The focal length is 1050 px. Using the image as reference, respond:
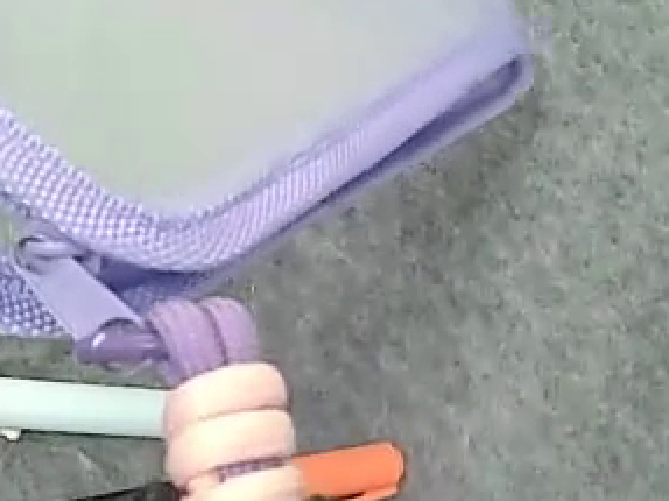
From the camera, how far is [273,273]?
0.288 metres

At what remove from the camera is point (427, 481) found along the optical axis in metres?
0.279

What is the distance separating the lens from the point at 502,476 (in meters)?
0.286

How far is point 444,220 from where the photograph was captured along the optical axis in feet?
1.027

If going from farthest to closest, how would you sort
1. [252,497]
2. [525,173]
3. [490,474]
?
[525,173], [490,474], [252,497]

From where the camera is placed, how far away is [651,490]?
0.300m

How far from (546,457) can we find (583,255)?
0.220ft

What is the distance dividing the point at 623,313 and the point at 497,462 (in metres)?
0.067

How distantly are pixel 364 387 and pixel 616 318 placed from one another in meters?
0.087

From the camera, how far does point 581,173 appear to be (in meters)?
0.336

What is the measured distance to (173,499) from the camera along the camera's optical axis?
12.5cm

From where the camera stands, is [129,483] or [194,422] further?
[129,483]

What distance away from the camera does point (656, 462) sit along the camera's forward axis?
0.998 feet

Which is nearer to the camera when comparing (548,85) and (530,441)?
(530,441)

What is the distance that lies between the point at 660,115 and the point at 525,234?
0.240ft

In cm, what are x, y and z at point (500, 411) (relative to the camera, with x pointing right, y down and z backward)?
(4.7, 4.5, -29.4)

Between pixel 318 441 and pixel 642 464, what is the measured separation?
3.89 inches

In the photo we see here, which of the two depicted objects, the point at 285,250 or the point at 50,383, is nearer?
the point at 50,383

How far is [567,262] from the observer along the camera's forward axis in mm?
322

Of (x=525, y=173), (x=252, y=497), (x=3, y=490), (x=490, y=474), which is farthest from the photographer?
(x=525, y=173)

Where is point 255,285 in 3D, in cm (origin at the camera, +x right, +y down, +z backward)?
(-2.2, 1.0, -28.5)

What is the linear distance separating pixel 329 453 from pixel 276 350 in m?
0.033

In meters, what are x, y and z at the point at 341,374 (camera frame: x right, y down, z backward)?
(0.002, 0.033, -0.283)
